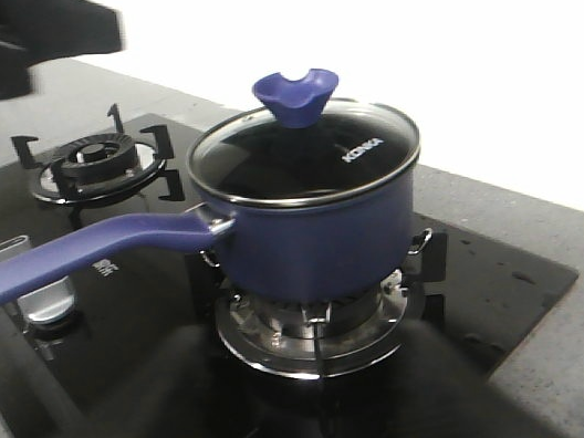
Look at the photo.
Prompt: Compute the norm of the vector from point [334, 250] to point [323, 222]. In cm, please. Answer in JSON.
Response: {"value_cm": 2.5}

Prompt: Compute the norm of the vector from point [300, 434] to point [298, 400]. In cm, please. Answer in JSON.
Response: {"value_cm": 2.6}

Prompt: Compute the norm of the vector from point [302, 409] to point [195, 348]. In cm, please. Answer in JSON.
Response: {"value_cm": 29.6}

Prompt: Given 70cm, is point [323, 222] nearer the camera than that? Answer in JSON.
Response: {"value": true}

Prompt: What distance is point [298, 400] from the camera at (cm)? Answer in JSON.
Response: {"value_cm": 38.5}

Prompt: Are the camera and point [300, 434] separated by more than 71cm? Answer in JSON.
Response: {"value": false}

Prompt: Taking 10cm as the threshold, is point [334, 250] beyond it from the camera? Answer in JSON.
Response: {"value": true}

